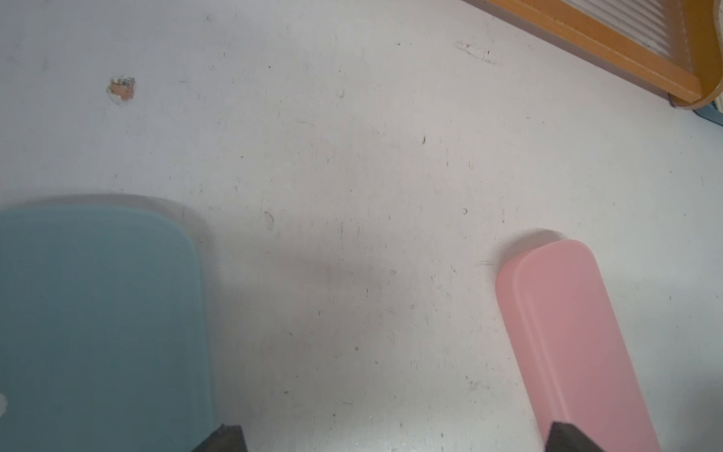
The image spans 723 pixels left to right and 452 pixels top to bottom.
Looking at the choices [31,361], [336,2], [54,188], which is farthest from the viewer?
[336,2]

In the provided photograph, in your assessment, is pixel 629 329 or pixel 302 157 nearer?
pixel 302 157

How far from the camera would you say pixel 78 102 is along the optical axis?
142mm

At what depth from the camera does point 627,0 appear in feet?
0.991

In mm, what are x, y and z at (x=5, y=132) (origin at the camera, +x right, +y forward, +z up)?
(-134, 131, 32)

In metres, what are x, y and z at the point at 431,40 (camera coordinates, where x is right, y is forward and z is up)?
(0.048, 0.219, 0.114)

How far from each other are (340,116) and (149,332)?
0.132m

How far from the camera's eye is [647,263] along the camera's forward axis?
0.248 metres

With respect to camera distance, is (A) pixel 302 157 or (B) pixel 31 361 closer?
(B) pixel 31 361

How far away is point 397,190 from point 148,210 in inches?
4.64

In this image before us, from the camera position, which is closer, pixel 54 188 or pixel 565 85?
pixel 54 188

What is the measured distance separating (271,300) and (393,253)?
6.7 centimetres

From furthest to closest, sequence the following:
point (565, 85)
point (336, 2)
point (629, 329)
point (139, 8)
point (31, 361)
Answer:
1. point (565, 85)
2. point (629, 329)
3. point (336, 2)
4. point (139, 8)
5. point (31, 361)

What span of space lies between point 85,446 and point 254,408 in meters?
0.054

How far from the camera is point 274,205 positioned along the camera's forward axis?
0.517 feet

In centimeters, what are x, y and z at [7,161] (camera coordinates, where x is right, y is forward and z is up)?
(-13.1, 12.9, 2.2)

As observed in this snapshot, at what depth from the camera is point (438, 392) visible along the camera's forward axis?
161 millimetres

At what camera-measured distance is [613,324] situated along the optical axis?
20.7 cm

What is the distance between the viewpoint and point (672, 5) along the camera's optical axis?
0.325 meters

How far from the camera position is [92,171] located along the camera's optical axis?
13.7cm

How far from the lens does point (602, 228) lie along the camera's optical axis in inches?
9.37

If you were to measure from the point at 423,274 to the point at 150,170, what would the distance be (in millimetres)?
137

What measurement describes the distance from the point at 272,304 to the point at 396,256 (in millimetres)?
68
